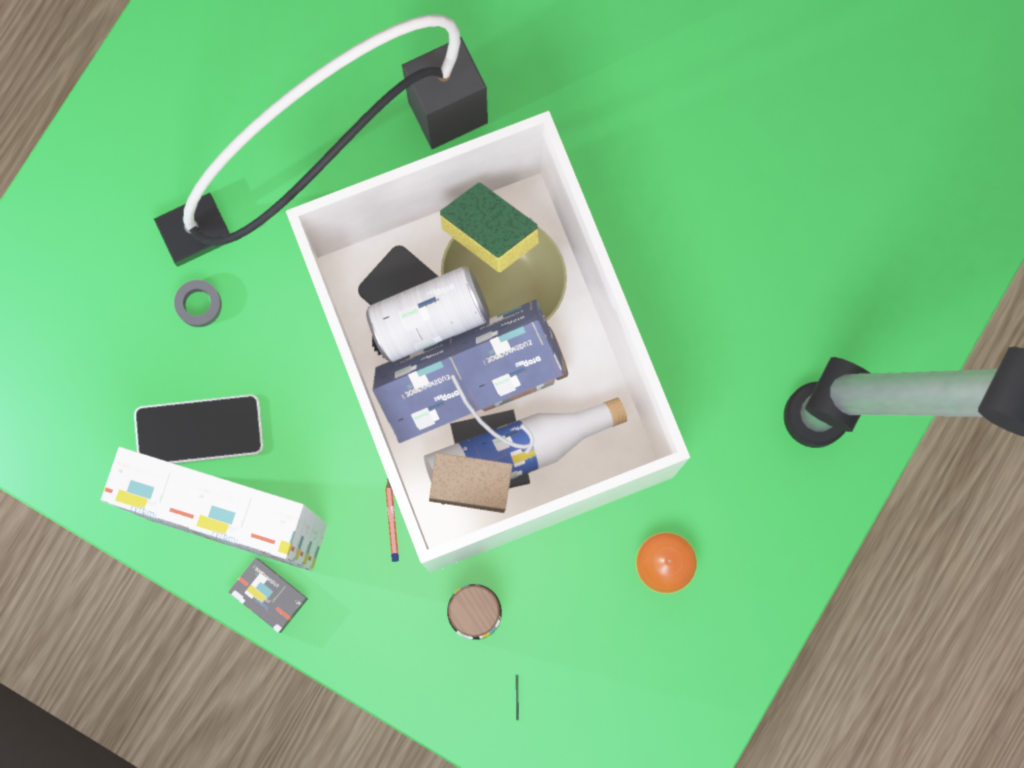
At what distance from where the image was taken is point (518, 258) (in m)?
2.245

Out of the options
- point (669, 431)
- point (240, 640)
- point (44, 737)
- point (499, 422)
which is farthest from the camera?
point (240, 640)

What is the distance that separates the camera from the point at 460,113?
224.3 centimetres

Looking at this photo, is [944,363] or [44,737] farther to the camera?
[44,737]

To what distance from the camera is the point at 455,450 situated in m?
2.202

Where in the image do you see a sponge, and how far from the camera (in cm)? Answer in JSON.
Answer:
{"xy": [489, 227], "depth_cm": 216.7}

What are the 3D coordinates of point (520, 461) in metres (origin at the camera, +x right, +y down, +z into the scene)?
(0.009, 0.086, 2.205)

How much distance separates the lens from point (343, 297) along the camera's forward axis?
230.6 cm

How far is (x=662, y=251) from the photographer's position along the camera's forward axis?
2.318m

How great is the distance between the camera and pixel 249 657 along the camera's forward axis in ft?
9.366

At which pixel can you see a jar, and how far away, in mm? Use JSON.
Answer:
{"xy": [474, 612], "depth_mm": 2162}

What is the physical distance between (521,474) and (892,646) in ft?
2.886

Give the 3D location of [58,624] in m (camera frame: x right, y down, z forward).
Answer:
(-0.656, 0.348, 2.861)

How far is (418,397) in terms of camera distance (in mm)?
2131

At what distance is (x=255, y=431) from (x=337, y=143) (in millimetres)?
367

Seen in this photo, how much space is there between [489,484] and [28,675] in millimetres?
1027

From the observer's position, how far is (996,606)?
2867mm

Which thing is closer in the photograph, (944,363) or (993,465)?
(944,363)

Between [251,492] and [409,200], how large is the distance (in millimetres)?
411
